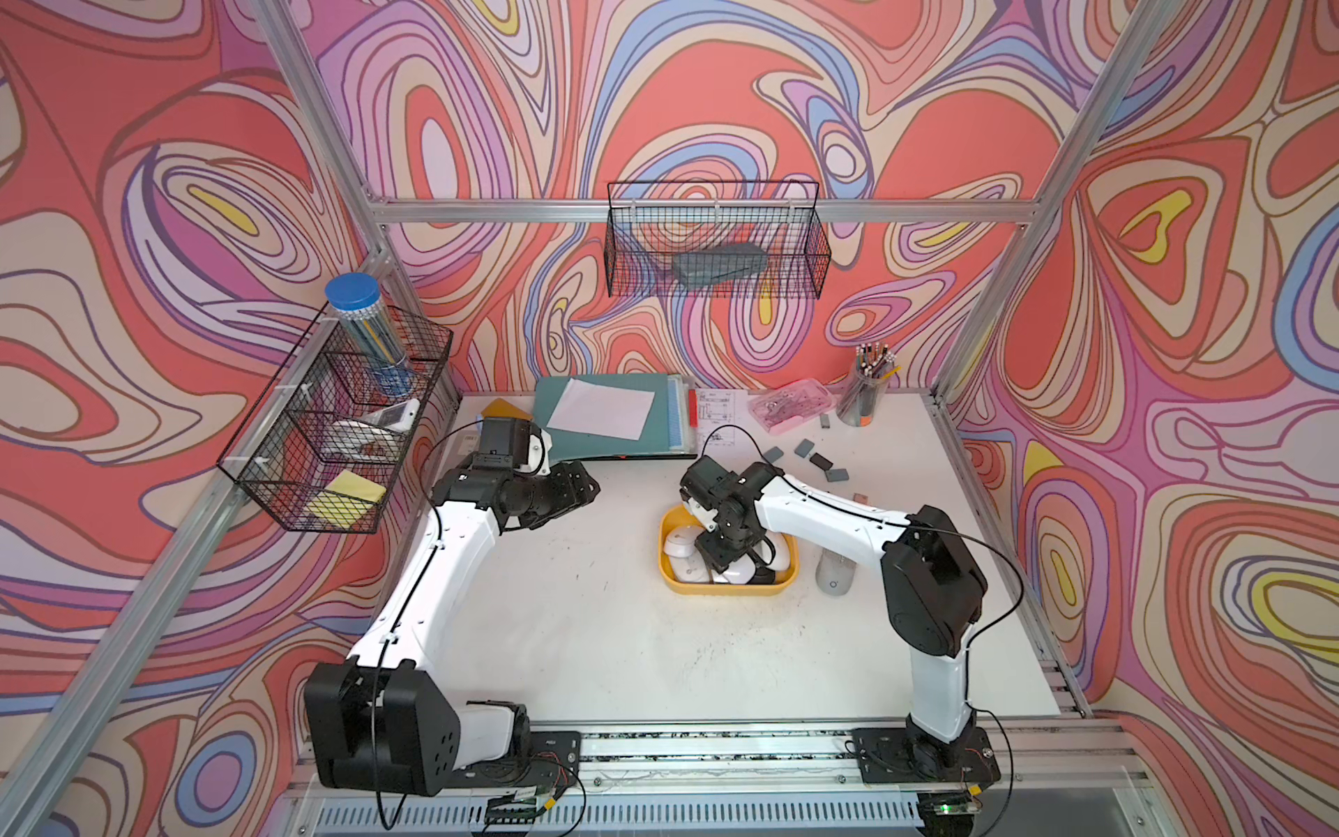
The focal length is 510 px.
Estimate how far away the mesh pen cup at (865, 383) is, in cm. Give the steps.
Edge pixels: (852, 425), (878, 341)
True size ≈ 19.4 cm
Size in the image = sqrt((878 - 852)^2 + (425 - 341)^2) = 88 px
Distance from the camera = focal length * true size / size in the image = 510 * 19.4 / 88 = 112.4 cm
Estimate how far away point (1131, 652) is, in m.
0.748
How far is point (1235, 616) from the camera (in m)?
0.612
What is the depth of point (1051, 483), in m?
0.910
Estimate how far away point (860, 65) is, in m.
0.776
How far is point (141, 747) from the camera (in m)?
0.530
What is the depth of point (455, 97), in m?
0.795
